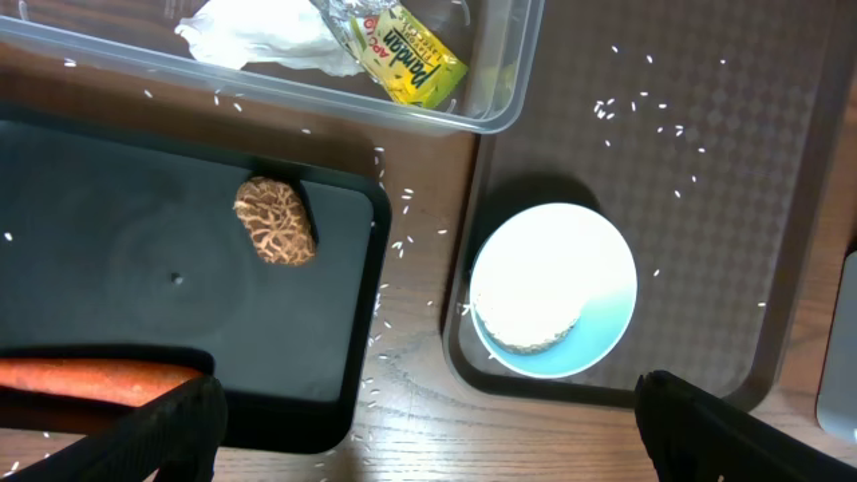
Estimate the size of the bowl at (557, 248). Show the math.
True size ≈ 12.1 cm
Edges: (553, 204), (553, 378)
Size in pixels = 378 - 204 = 174 px
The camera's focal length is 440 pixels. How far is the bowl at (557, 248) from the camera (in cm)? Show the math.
Depth = focal length * true size / size in pixels = 440 * 12.1 / 174 = 30.6 cm
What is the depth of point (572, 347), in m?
0.32
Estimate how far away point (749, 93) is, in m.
0.35
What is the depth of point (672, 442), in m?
0.08
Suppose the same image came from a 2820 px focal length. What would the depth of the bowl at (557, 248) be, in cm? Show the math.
Depth = focal length * true size / size in pixels = 2820 * 12.1 / 174 = 196.1 cm
